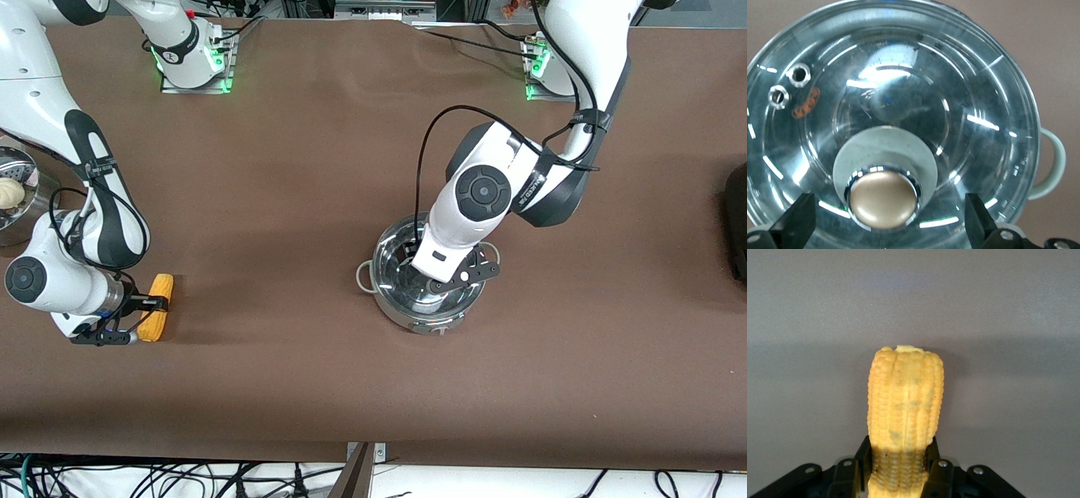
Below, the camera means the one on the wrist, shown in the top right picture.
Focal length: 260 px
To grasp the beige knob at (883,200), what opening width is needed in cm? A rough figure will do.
Probably around 4 cm.

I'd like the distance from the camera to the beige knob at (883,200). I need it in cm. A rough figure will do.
Approximately 14 cm.

